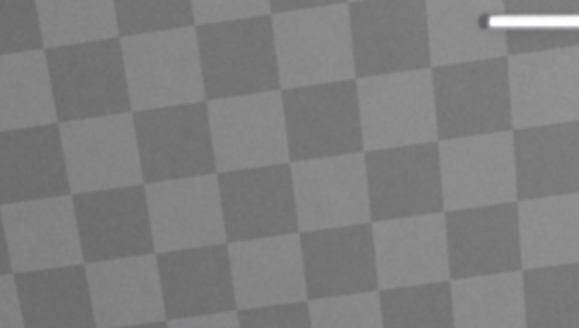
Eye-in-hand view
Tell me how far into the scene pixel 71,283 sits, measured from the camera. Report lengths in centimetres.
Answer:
About 30.5 cm.
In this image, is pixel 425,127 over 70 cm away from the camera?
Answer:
No
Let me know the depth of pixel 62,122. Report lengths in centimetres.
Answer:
Roughly 29.4 cm from the viewpoint.
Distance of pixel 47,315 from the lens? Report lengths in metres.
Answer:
About 0.306 m.
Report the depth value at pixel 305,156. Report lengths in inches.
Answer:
About 11.9 in.
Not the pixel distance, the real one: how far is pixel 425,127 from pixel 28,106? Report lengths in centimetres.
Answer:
Around 10.7 cm, point to point.
